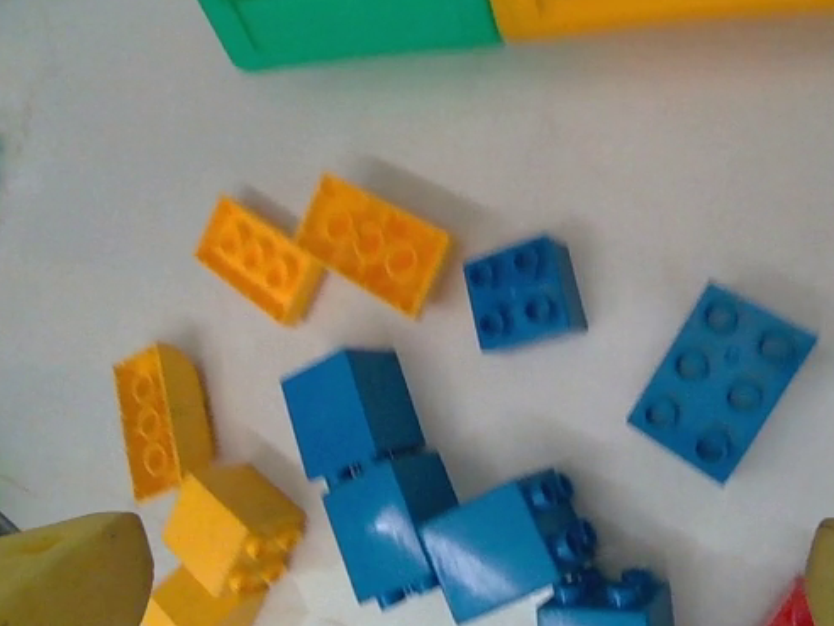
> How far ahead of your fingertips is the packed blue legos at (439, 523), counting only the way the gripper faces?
approx. 8.6 cm
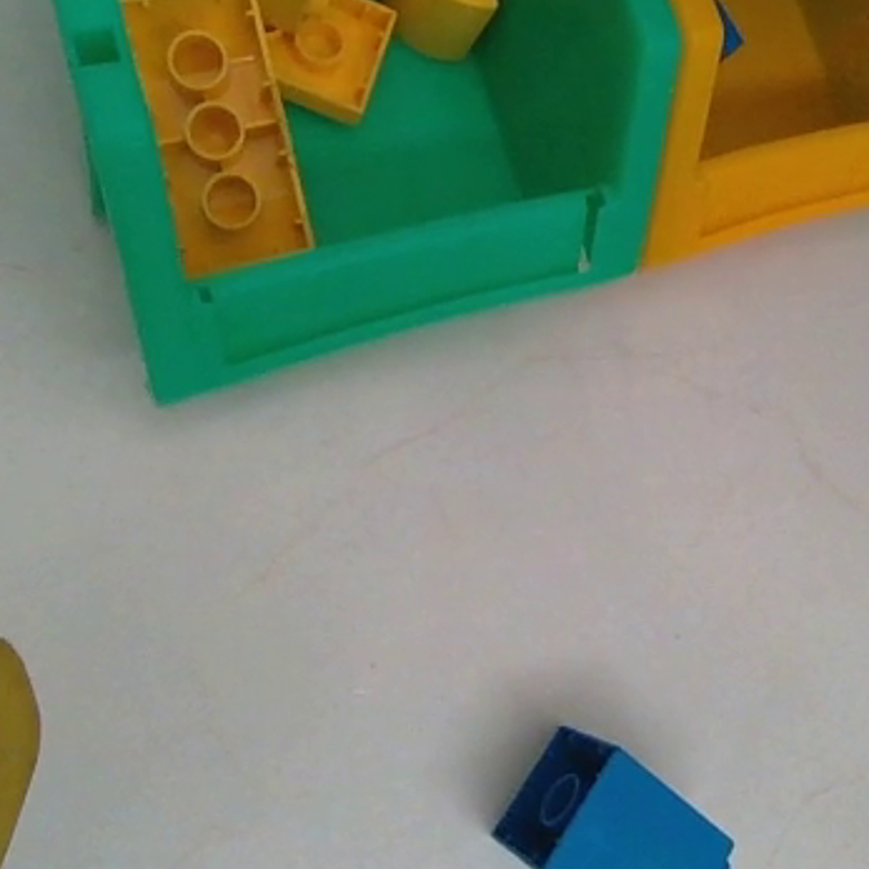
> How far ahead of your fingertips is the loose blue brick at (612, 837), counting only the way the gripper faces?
approx. 7.8 cm
